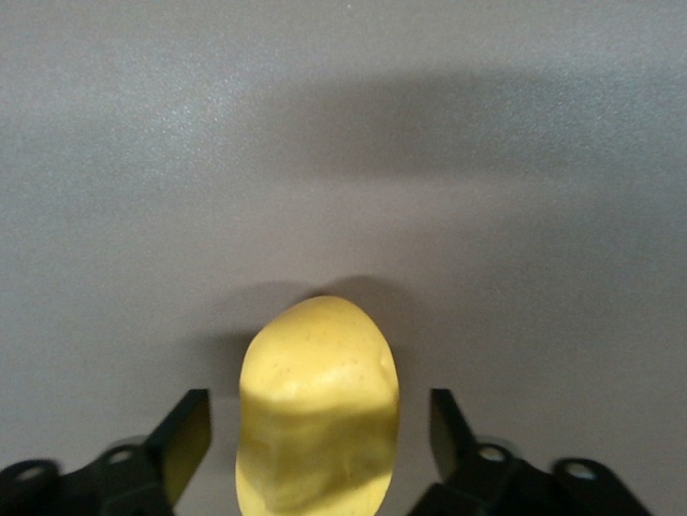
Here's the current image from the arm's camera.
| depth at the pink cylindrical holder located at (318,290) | Can't see any pink cylindrical holder |
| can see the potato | Y |
